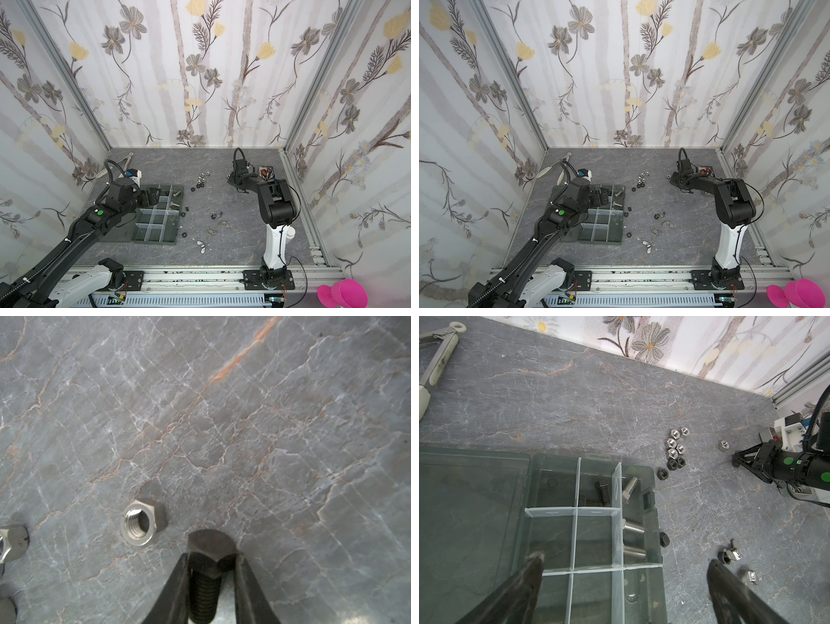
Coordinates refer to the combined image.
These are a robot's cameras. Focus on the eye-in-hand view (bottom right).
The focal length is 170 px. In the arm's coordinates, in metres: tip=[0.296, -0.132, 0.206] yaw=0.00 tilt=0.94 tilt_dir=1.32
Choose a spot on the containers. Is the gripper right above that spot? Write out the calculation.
Containers: at (594, 537)
Going straight down, the gripper lands at: (579, 558)
Error right in the image ≈ 0.020 m
Error up in the image ≈ 0.029 m
Image right, in the arm's axes = (cos(yaw), sin(yaw)) = (cos(0.00), sin(0.00)) = (1.000, 0.000)
Image up, in the arm's axes = (-sin(yaw), cos(yaw)) = (0.000, 1.000)
Move = error right × image right + error up × image up = 0.020 × (1.000, 0.000) + 0.029 × (0.000, 1.000) = (0.020, 0.029) m
New position = tip + move = (0.296, -0.132) + (0.020, 0.029) = (0.316, -0.103) m
Distance to move = √(0.020² + 0.029²) = 0.035 m
Lined up (within 0.02 m)? 0.035 ≥ 0.02, so no
